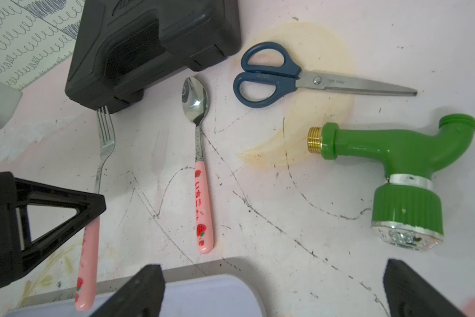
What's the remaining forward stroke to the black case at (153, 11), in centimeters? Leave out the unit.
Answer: 23.6
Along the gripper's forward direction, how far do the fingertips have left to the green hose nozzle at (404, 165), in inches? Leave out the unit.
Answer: 2.7
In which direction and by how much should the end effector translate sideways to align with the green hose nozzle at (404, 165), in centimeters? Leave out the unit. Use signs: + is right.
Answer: +8.4
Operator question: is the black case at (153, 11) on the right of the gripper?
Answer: No
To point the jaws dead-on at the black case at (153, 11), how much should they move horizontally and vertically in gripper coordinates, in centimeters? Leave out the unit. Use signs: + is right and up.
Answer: -13.4, +8.5
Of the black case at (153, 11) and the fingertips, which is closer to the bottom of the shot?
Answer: The fingertips
